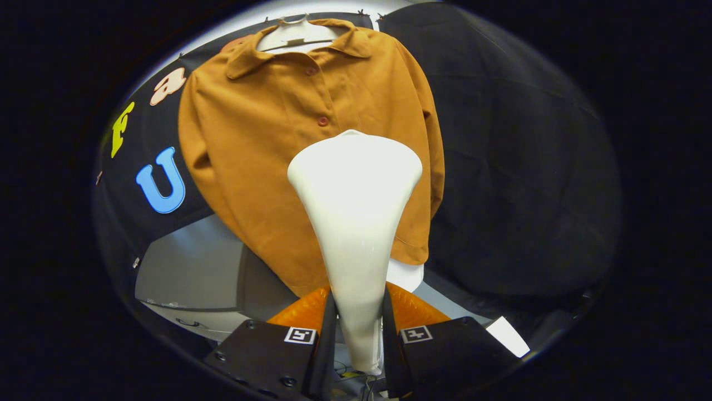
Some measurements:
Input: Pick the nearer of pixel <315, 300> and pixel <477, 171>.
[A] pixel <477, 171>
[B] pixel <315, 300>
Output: [B]
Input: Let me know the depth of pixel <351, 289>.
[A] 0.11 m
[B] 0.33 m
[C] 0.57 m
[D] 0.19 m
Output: [A]
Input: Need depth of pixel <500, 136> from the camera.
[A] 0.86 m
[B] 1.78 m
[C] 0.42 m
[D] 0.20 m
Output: [C]
